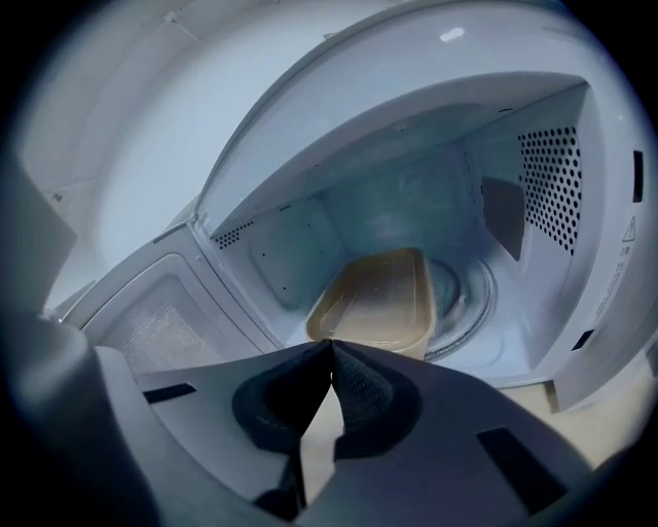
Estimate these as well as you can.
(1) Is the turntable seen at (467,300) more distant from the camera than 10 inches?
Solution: no
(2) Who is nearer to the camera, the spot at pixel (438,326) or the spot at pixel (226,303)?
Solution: It's the spot at pixel (438,326).
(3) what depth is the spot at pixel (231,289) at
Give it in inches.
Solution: About 6.7 inches from the camera.
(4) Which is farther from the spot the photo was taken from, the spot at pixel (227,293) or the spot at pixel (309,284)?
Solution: The spot at pixel (309,284), by depth.
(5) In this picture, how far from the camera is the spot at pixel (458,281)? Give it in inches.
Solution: Approximately 7.1 inches.
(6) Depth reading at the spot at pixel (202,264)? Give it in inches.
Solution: I'd say 5.7 inches.
